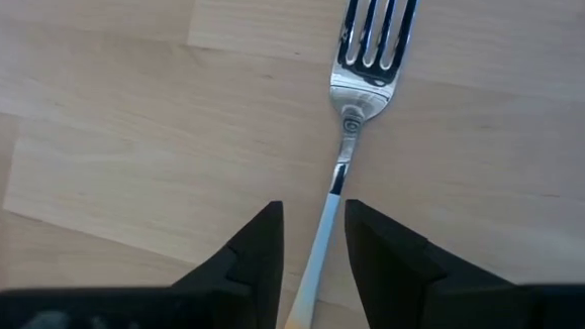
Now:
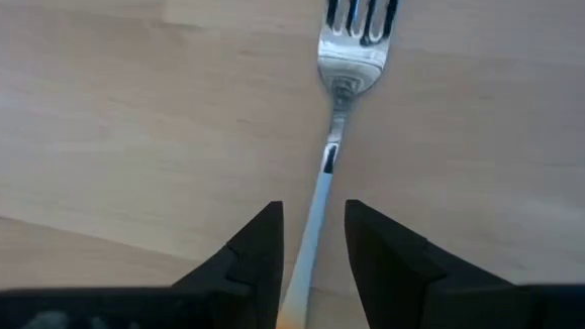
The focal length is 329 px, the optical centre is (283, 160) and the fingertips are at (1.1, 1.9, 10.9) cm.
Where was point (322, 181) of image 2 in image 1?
[330, 201]
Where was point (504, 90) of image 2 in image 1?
[509, 123]
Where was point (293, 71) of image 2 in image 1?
[306, 95]
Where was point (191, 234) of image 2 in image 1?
[203, 243]
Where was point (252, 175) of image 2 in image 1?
[263, 191]
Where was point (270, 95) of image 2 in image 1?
[283, 117]
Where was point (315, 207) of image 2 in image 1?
[323, 228]
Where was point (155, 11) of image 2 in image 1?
[177, 34]
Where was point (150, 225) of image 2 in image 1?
[165, 232]
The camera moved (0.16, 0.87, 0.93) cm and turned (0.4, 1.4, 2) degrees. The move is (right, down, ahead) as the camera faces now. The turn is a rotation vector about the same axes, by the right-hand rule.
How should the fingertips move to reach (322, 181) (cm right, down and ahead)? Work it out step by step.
Match in image 1: (330, 201)
Lens distortion: small
With the camera's turn undone = (330, 201) rotated by (-0.4, -1.4, -2) degrees = (323, 202)
Disparity in y = 202 - 181 = 21 px
Pixels from centre = 202 - 160 = 42 px
Depth = (focal length * move down - pixels from centre * move ahead) / disparity = (329 * 0.87 - 42 * 0.93) / 21 = (286.23 - 39.06) / 21 = 247.17 / 21 = 11.8 cm
Right of the camera = (x - centre x) * depth / focal length = (322 - 283) * 11.8 / 329 = 1.4 cm
Down from the camera = (y - centre y) * depth / focal length = (181 - 160) * 11.8 / 329 = 0.8 cm
From the fingertips = (right, down, depth) - fingertips = (1.4, 0.8, 11.8) - (1.1, 1.9, 10.9) = (0.3, -1.1, 0.9) cm
Between the fingers? maybe
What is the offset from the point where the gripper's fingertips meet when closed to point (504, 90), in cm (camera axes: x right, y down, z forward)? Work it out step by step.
Match in image 1: (509, 123)
Lens distortion: small
With the camera's turn undone = (509, 123) rotated by (-0.4, -1.4, -2) degrees = (496, 118)
Disparity in y = 118 - 90 = 28 px
Pixels from centre = 118 - 160 = -42 px
Depth = (focal length * move down - pixels from centre * move ahead) / disparity = (329 * 0.87 - (-42) * 0.93) / 28 = (286.23 - (-39.06)) / 28 = 325.29 / 28 = 11.6 cm
Right of the camera = (x - centre x) * depth / focal length = (504 - 283) * 11.6 / 329 = 7.8 cm
Down from the camera = (y - centre y) * depth / focal length = (90 - 160) * 11.6 / 329 = -2.5 cm
From the fingertips = (right, down, depth) - fingertips = (7.8, -2.5, 11.6) - (1.1, 1.9, 10.9) = (6.7, -4.4, 0.7) cm
Between the fingers? no
